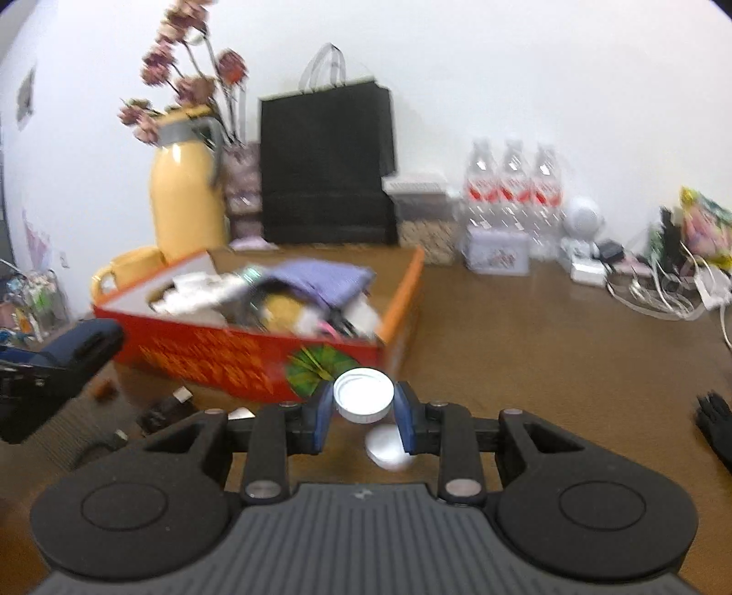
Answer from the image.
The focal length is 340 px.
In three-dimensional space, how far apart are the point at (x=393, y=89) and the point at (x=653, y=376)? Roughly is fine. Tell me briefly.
Around 25 inches.
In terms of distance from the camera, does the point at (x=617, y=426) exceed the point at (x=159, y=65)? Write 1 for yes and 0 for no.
0
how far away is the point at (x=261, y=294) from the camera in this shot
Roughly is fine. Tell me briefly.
Close to 12 inches.
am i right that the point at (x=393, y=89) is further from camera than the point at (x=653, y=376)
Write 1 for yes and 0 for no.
1
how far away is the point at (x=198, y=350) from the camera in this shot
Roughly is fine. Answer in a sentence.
It's roughly 10 inches from the lens.
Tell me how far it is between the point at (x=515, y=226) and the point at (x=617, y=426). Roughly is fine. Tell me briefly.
Close to 18 inches.
